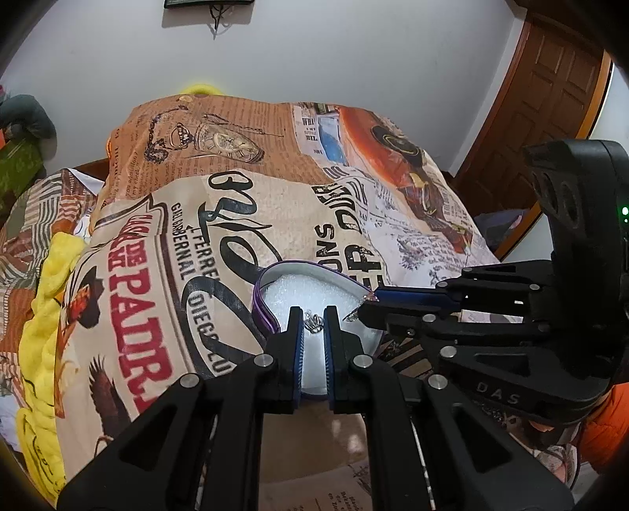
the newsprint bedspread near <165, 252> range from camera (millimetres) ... 175
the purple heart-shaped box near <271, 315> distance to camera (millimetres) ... 153
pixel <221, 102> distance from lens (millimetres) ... 465
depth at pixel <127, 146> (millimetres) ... 292
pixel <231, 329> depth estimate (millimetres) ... 166
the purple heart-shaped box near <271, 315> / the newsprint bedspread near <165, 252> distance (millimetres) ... 107
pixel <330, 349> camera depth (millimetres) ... 92
